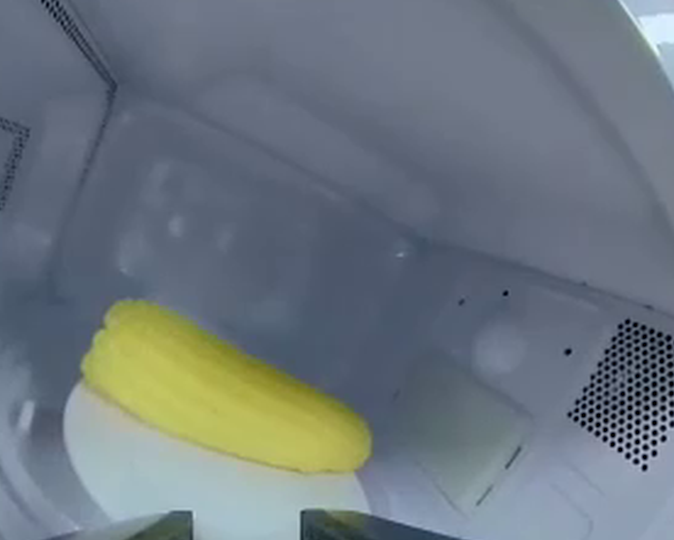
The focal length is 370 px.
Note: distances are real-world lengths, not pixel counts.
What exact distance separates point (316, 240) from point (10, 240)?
224 millimetres

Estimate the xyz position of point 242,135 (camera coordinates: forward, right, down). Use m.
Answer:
(0.271, -0.067, -0.104)

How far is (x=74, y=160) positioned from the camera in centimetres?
21.1

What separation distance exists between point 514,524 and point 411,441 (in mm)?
95

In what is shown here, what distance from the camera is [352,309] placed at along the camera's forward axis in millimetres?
326

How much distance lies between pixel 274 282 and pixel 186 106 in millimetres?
152

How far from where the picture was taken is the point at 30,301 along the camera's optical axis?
18.6 cm

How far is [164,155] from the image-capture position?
0.256 m

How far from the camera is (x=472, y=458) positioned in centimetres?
20.7

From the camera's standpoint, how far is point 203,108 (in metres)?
0.247

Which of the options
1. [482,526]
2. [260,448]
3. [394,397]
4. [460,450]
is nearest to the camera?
[260,448]

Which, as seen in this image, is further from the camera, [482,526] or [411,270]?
[411,270]

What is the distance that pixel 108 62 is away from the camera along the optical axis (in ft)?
0.664

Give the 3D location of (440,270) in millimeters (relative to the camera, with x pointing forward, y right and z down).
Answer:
(315, 86, -1)

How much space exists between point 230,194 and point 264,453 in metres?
0.208

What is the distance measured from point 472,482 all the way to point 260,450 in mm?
142

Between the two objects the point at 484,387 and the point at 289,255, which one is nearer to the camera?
the point at 484,387

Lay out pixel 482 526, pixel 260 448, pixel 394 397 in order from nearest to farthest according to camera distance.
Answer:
1. pixel 260 448
2. pixel 482 526
3. pixel 394 397

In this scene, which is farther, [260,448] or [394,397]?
[394,397]

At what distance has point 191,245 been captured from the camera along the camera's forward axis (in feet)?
0.894

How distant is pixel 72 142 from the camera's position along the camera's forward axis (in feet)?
0.662

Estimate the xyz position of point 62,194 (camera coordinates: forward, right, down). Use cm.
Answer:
(20.9, -18.4, -6.0)

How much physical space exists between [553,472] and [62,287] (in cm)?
32.6
